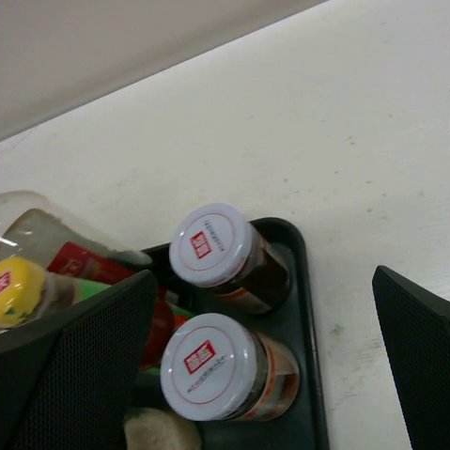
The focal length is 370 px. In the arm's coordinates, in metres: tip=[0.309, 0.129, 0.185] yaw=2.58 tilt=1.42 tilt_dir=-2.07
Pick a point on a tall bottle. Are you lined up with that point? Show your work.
Tall bottle: at (16, 223)
Where the gripper would land if it went straight down: (356, 355)
Error right in the picture ≈ -0.154 m
Error up in the picture ≈ 0.055 m
Picture right, in the arm's axes = (cos(yaw), sin(yaw)) = (cos(2.58), sin(2.58)) = (-0.846, 0.533)
Picture up, in the arm's axes = (-sin(yaw), cos(yaw)) = (-0.533, -0.846)
Move = error right × picture right + error up × picture up = -0.154 × (-0.846, 0.533) + 0.055 × (-0.533, -0.846) = (0.101, -0.129) m
New position = tip + move = (0.309, 0.129) + (0.101, -0.129) = (0.410, 0.000) m
Distance to move = √(0.101² + (-0.129)²) = 0.164 m
Lined up (within 0.02 m)? 0.164 ≥ 0.02, so no
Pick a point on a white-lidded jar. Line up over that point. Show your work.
White-lidded jar: at (225, 371)
Where the gripper would land if it went straight down: (356, 355)
Error right in the picture ≈ -0.057 m
Error up in the picture ≈ -0.022 m
Picture right, in the arm's axes = (cos(yaw), sin(yaw)) = (cos(2.58), sin(2.58)) = (-0.846, 0.533)
Picture up, in the arm's axes = (-sin(yaw), cos(yaw)) = (-0.533, -0.846)
Move = error right × picture right + error up × picture up = -0.057 × (-0.846, 0.533) + (-0.022) × (-0.533, -0.846) = (0.060, -0.012) m
New position = tip + move = (0.309, 0.129) + (0.060, -0.012) = (0.369, 0.117) m
Distance to move = √(0.060² + (-0.012)²) = 0.061 m
Already lined up (within 0.02 m)? 0.061 ≥ 0.02, so no
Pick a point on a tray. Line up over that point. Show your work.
Tray: at (298, 431)
Where the gripper would land if it went straight down: (356, 355)
Error right in the picture ≈ -0.047 m
Error up in the picture ≈ -0.051 m
Picture right, in the arm's axes = (cos(yaw), sin(yaw)) = (cos(2.58), sin(2.58)) = (-0.846, 0.533)
Picture up, in the arm's axes = (-sin(yaw), cos(yaw)) = (-0.533, -0.846)
Move = error right × picture right + error up × picture up = -0.047 × (-0.846, 0.533) + (-0.051) × (-0.533, -0.846) = (0.067, 0.018) m
New position = tip + move = (0.309, 0.129) + (0.067, 0.018) = (0.376, 0.147) m
Distance to move = √(0.067² + 0.018²) = 0.069 m
Already lined up (within 0.02 m)? 0.069 ≥ 0.02, so no
